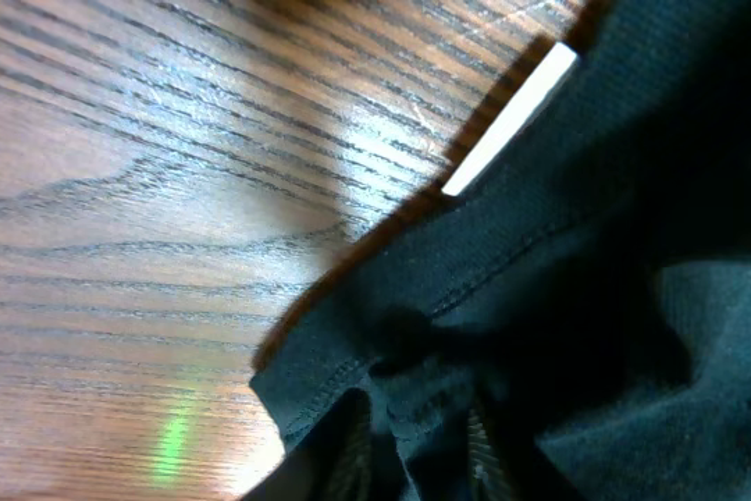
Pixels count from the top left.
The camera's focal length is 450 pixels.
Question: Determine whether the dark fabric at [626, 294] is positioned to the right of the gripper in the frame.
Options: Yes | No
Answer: Yes

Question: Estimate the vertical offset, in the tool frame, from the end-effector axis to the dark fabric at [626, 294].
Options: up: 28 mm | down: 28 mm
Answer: up: 28 mm

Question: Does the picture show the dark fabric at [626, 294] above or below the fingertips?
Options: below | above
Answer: above

